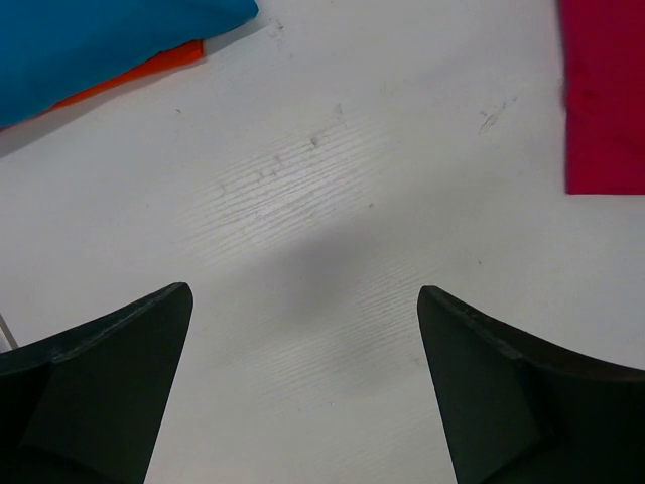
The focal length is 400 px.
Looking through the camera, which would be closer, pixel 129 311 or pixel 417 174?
pixel 129 311

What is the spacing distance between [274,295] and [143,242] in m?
0.11

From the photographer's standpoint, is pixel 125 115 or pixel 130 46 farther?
pixel 125 115

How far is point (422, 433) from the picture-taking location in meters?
0.31

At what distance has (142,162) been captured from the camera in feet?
0.96

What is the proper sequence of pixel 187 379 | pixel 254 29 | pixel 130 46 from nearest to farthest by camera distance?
pixel 130 46 < pixel 254 29 < pixel 187 379

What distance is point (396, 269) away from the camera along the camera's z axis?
29.7 cm

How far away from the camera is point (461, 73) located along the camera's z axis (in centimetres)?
28.4

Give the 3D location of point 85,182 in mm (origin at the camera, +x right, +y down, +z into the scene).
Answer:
(-175, -50, 293)

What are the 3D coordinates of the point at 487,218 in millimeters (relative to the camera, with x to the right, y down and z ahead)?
(126, -22, 293)

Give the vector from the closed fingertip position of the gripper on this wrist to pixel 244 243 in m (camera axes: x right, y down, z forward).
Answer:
(-0.050, -0.020, 0.147)

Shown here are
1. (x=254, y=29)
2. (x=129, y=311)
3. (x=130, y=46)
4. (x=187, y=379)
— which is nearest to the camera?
(x=129, y=311)

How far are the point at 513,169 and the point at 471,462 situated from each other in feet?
0.80

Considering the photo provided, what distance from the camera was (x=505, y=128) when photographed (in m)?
0.29

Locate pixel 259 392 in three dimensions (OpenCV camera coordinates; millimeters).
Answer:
(-46, 113, 306)

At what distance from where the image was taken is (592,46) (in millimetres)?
276

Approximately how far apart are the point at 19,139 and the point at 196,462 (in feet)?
0.93

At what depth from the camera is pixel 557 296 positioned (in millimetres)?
298

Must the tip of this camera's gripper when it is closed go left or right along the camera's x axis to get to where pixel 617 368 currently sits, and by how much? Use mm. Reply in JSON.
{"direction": "right", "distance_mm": 61}

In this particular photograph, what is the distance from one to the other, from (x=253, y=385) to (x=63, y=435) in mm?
239

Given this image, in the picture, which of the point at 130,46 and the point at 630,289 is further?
the point at 630,289

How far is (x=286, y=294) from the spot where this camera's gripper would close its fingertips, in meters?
0.15

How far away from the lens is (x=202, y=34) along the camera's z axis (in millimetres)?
260

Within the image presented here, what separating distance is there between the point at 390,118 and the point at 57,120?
24.6cm

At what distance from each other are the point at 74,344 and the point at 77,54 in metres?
0.23

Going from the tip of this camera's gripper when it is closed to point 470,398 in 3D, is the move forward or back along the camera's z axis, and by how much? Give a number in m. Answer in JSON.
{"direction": "back", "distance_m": 0.049}

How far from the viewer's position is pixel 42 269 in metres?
0.30
